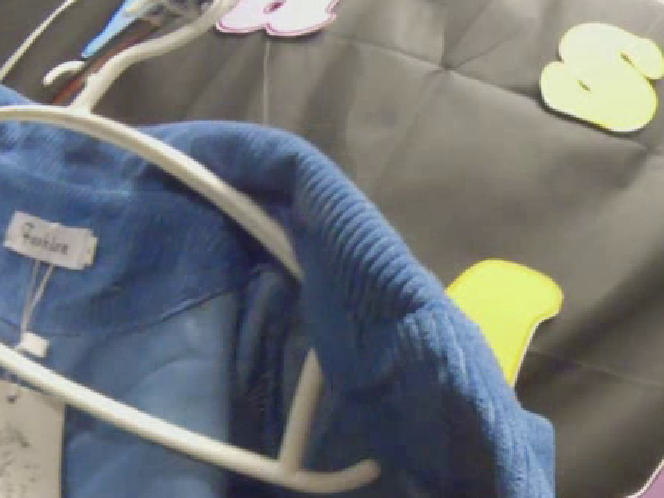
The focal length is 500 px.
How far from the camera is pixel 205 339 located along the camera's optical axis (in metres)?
0.161

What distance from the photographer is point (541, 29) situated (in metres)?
0.705

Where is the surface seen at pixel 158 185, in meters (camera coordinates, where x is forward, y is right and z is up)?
(0.162, -0.063, 0.027)

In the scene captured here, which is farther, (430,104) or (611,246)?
(430,104)

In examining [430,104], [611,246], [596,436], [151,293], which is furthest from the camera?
[430,104]

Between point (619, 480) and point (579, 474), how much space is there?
58 millimetres

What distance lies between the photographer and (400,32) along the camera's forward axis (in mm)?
723

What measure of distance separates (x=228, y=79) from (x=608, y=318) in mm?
683

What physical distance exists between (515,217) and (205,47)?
60.6cm

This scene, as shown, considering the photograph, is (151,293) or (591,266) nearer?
(151,293)

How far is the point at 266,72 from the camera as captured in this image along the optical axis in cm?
71.5

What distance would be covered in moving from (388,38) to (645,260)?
0.550 metres

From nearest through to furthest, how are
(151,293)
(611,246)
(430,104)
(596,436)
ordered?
(151,293) → (596,436) → (611,246) → (430,104)

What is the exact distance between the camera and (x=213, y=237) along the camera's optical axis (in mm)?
164

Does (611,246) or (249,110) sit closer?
(611,246)

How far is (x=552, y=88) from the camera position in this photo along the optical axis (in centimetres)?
65.3

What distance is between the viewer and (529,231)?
22.94 inches

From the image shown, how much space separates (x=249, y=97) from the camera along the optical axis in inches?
27.65

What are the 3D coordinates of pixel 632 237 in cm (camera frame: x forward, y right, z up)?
(56.0, 39.1, 3.0)

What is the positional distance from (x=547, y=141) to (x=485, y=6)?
34.0 cm

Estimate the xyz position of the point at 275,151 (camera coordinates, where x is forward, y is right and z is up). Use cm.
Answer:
(15.0, -2.0, 3.4)

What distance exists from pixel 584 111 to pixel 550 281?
0.312 meters

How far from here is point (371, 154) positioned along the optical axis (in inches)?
25.38
